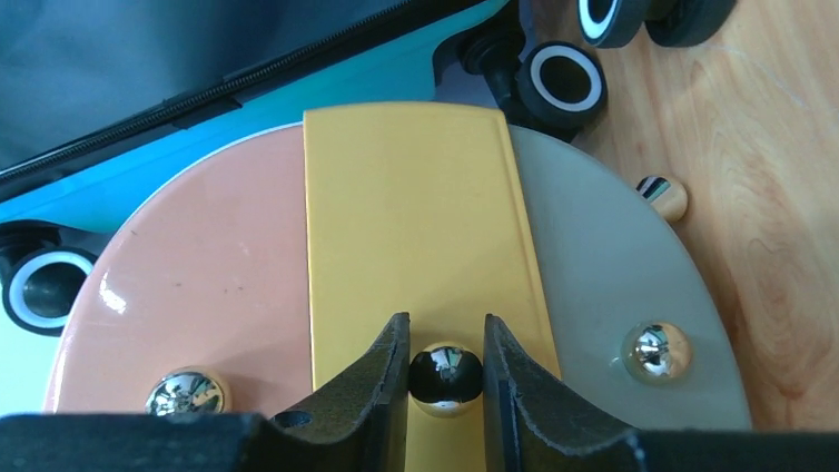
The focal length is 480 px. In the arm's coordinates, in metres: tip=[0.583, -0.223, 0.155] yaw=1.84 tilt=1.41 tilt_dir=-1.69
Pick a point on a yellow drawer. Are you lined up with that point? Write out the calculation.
Yellow drawer: pixel (420, 199)
Going straight down, the gripper lands at: (813, 291)
Error right in the image ≈ -0.045 m
Error up in the image ≈ 0.024 m
Image right, in the arm's axes = (cos(yaw), sin(yaw)) = (cos(1.84), sin(1.84)) = (-0.266, 0.964)
Image up, in the arm's axes = (-sin(yaw), cos(yaw)) = (-0.964, -0.266)
Move = error right × image right + error up × image up = -0.045 × (-0.266, 0.964) + 0.024 × (-0.964, -0.266) = (-0.011, -0.050) m
Goal = tip + move = (0.583, -0.223) + (-0.011, -0.050) = (0.572, -0.273) m
Length of the move = √((-0.011)² + (-0.050)²) = 0.051 m
Lined up (within 0.02 m)? 0.051 ≥ 0.02, so no
